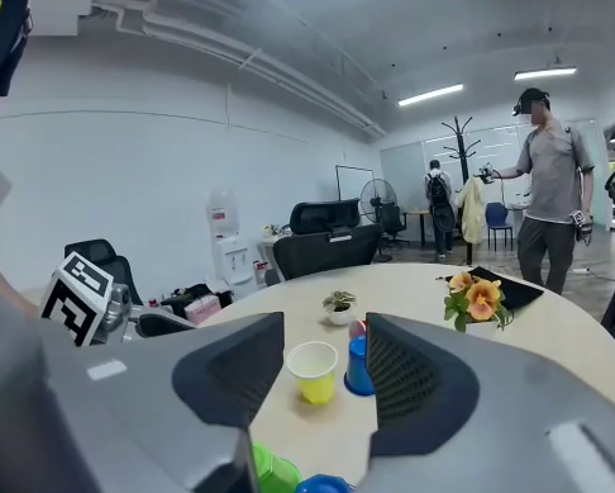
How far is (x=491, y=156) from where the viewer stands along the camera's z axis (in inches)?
99.66

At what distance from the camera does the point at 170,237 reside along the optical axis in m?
1.60

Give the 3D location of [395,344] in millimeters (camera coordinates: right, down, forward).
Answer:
(42, 49, 84)

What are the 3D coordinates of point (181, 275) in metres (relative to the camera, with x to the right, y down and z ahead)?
(-1.192, 0.299, 1.676)

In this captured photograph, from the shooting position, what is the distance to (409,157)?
3.84 meters

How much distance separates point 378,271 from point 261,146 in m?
2.21

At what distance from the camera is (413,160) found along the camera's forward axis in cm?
379.8

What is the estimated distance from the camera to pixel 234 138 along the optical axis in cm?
197.3

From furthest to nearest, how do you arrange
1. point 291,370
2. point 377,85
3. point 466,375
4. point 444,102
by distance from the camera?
point 444,102
point 377,85
point 291,370
point 466,375

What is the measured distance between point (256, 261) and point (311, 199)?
1323 mm

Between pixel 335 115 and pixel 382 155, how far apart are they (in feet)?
5.52

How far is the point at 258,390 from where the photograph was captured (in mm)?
94

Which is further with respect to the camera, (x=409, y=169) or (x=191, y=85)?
(x=409, y=169)

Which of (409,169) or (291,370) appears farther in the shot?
(409,169)

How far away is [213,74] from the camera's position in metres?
1.64

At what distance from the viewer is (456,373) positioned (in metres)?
0.05

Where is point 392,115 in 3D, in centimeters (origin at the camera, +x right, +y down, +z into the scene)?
(210.2, -322.9, 378.2)

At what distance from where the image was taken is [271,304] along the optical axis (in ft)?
2.04

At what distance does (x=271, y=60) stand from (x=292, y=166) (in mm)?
1423

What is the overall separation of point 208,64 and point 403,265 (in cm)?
288.2

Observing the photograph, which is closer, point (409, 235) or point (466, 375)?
point (466, 375)

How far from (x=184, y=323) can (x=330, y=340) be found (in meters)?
0.29

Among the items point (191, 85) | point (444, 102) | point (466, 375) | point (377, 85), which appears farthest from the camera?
point (444, 102)
